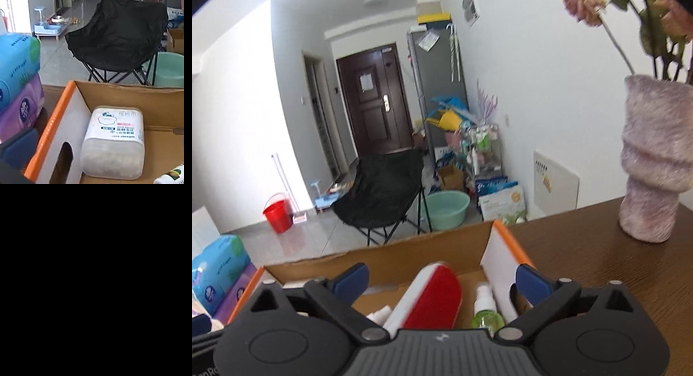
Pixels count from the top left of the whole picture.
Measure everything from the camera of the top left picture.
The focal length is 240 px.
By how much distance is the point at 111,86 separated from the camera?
0.955 ft

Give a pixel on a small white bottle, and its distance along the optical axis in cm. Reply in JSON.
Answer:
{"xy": [178, 178], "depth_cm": 21.4}

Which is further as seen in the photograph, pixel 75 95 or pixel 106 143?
pixel 75 95

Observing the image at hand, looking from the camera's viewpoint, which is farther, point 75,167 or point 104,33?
point 104,33

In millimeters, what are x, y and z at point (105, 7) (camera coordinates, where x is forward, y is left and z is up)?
(1515, -82, 555)

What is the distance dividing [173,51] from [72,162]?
1.876 m

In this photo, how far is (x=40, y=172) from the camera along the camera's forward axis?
0.187 metres

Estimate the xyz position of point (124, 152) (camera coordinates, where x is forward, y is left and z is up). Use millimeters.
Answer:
(240, -33, -62)

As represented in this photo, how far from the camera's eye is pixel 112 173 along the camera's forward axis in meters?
0.247

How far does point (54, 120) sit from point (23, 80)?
85 millimetres

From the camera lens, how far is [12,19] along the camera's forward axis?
2555 mm

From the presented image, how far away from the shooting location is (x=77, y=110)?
28.1 cm

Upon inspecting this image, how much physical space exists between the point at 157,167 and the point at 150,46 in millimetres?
1139

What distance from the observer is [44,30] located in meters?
2.581

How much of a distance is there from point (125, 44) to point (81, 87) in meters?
1.195

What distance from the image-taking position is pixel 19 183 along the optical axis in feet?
0.232

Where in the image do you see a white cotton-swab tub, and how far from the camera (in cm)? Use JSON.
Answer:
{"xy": [113, 145], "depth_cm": 24.3}

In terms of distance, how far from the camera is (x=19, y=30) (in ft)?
8.594

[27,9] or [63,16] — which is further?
[63,16]

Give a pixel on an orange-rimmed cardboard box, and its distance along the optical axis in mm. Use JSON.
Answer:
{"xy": [176, 93], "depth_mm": 279}
